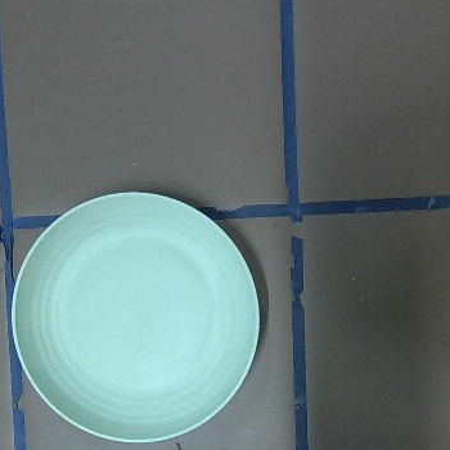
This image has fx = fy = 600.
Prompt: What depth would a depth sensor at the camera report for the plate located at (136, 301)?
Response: 49.8 cm

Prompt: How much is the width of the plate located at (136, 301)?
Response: 20.1 cm

